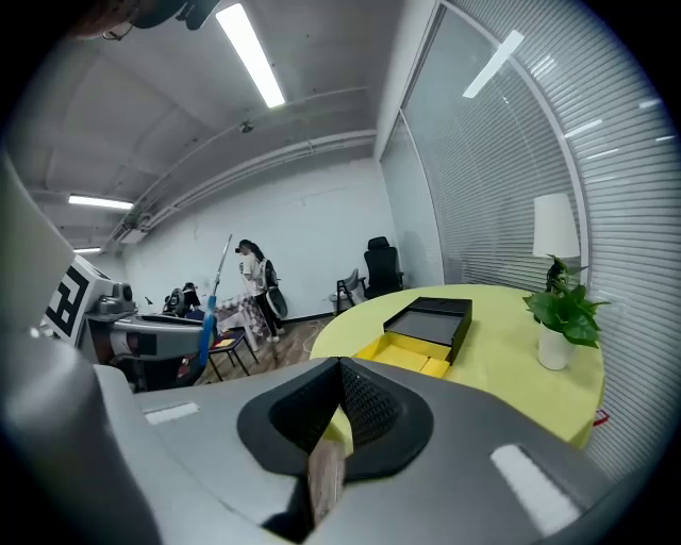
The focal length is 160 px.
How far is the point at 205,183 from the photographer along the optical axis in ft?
6.94

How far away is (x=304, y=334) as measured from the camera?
2328mm

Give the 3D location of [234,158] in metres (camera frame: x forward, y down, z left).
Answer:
(2.307, -2.183, 1.974)

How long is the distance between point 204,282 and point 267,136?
10.288 feet

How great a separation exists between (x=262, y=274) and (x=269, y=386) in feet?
8.10

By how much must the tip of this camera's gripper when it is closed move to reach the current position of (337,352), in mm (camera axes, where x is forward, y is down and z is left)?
(392, 206, 0)

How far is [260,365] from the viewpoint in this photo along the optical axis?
164.4 cm

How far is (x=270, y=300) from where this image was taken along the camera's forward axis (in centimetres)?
225.6

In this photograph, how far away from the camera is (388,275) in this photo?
96.76 inches

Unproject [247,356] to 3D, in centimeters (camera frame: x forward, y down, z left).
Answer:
(188.4, 111.9, 126.3)

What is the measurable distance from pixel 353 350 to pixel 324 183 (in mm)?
2813

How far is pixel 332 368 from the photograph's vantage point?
0.10 m

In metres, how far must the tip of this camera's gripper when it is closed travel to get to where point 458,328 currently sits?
0.39

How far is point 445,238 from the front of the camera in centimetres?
120.8

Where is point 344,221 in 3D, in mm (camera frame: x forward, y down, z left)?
(2650, -888, -74)

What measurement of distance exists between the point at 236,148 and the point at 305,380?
11.653 ft

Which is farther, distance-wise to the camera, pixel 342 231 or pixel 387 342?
pixel 342 231

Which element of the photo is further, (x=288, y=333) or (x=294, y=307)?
(x=294, y=307)

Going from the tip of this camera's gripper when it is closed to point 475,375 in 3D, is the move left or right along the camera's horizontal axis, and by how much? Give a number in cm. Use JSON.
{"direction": "right", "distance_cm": 30.8}

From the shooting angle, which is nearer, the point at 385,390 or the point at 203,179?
the point at 385,390

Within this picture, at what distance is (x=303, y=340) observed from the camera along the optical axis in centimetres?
215.8

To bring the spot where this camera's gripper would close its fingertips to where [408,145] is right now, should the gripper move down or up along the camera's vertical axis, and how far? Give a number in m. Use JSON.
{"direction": "up", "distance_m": 1.376}

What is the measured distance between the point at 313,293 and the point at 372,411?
2.82m

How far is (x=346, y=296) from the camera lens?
2.42 meters

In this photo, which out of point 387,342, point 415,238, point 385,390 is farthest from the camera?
point 415,238

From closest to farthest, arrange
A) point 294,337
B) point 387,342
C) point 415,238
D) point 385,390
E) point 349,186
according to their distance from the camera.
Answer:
point 385,390
point 387,342
point 415,238
point 294,337
point 349,186

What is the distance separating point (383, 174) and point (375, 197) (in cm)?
41.1
